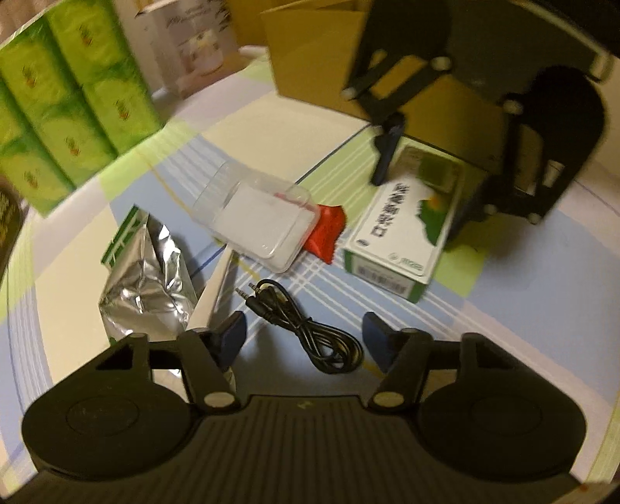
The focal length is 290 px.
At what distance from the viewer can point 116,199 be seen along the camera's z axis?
278 mm

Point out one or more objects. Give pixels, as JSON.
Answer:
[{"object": "coiled black cable", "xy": [310, 329]}]

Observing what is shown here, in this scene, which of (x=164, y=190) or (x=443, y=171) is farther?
(x=164, y=190)

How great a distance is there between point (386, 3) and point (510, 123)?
78mm

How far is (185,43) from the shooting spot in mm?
339

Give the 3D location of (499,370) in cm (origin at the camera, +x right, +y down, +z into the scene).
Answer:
(5.3, 3.4, 6.1)

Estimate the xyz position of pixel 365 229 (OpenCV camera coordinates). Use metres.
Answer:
(0.037, -0.010, 0.172)

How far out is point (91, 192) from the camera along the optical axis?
298 millimetres

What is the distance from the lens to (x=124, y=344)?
79 millimetres

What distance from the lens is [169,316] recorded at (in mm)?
160

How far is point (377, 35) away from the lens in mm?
108

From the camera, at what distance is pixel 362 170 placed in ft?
0.81

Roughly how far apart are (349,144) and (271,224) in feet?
0.42

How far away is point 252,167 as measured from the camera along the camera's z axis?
26.8 cm

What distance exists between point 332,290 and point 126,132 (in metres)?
0.35

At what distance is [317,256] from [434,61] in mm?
142

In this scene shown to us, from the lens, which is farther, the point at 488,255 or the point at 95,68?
the point at 95,68

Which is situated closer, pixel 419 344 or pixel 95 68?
pixel 419 344
